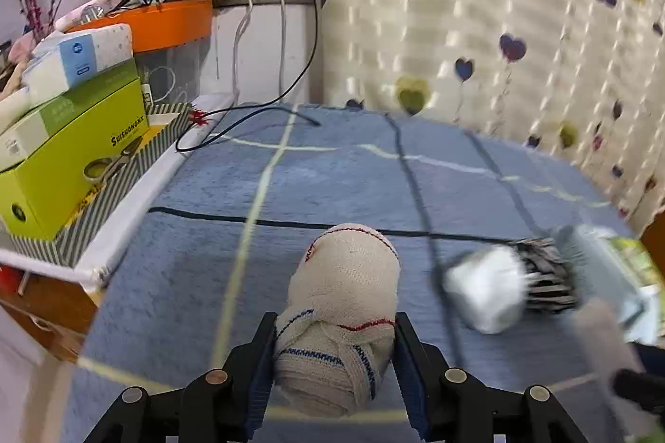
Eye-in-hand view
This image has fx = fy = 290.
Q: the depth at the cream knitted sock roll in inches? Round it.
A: 4 inches
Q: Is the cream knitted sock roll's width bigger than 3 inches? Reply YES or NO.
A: NO
